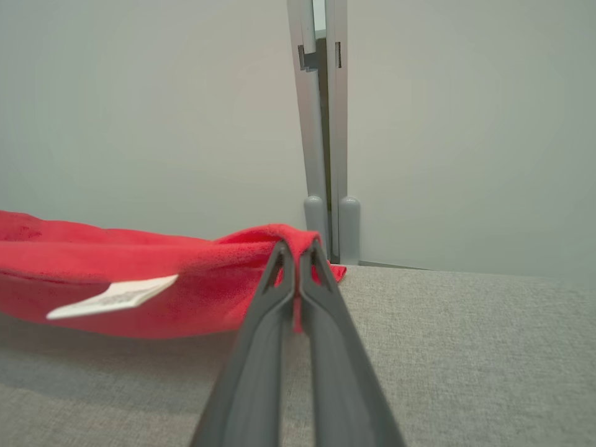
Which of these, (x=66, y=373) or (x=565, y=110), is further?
(x=565, y=110)

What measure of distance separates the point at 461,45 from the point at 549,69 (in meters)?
0.105

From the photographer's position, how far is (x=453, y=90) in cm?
39.7

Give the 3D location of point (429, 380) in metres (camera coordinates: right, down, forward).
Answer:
(0.077, 0.093, 0.183)

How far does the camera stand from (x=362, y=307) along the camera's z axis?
0.238 meters

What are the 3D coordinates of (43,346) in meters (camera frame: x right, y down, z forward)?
(-0.191, 0.093, 0.219)

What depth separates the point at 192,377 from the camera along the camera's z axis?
7.59 inches

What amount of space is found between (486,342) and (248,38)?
434mm

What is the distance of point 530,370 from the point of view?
185 mm

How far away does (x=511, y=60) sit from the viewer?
14.34 inches

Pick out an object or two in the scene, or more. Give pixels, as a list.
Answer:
- white sewn-in label [113,297]

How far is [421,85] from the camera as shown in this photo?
402 millimetres

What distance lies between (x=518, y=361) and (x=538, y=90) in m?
0.346

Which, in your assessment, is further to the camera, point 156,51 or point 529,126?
point 156,51

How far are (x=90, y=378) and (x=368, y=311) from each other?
0.196 meters

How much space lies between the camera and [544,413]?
16.4cm

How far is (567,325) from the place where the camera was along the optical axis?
8.34 inches

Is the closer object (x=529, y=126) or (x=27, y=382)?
(x=27, y=382)
